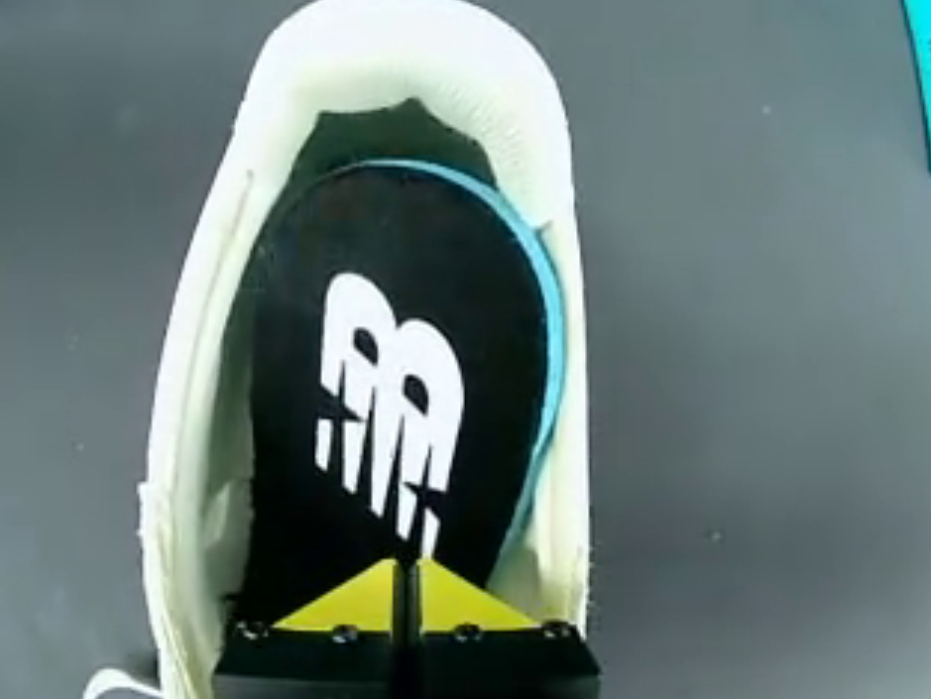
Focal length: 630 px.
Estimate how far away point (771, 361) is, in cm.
19.5
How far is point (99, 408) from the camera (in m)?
0.180
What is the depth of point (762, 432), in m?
0.194
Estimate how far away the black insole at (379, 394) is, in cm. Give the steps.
Real size: about 5.1 cm
Edges: (251, 391), (545, 399)
Size in the image = sqrt((545 - 251)^2 + (399 - 391)^2) = 294 px
Depth = focal length * real size / size in the image = 630 * 5.1 / 294 = 10.9 cm
